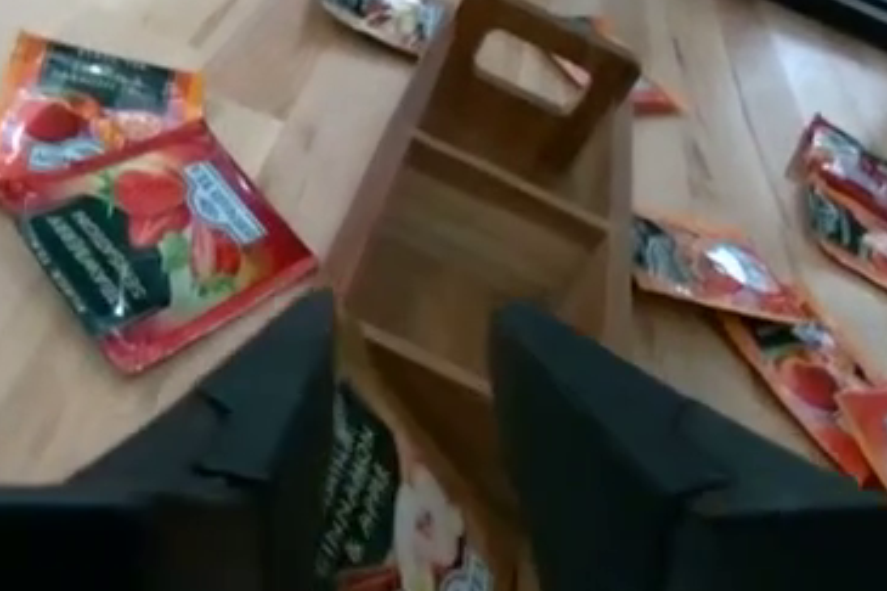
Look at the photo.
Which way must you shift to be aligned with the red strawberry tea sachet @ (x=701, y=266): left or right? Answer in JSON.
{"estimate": "right"}
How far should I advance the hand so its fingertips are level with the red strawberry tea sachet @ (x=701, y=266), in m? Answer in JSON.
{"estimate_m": 0.177}
